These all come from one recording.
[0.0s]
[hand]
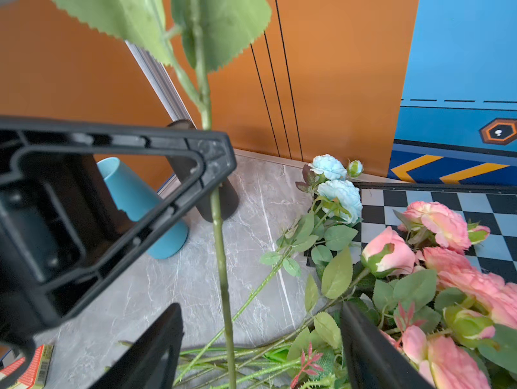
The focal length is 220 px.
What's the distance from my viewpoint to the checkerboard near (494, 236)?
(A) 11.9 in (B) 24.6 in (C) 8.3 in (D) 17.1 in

A

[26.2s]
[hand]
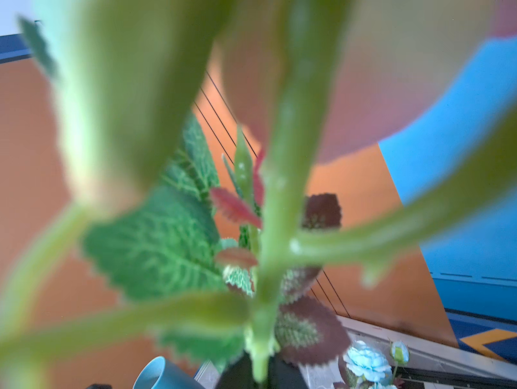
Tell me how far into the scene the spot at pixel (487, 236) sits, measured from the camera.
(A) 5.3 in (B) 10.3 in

B

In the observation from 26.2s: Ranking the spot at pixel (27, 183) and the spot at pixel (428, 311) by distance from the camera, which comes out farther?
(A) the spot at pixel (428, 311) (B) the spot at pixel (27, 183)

B

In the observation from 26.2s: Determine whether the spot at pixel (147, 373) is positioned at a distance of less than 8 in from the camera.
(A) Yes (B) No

B

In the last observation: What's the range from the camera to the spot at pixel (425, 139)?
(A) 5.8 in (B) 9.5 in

B

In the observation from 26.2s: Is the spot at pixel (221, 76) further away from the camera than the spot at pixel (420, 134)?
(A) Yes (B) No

B

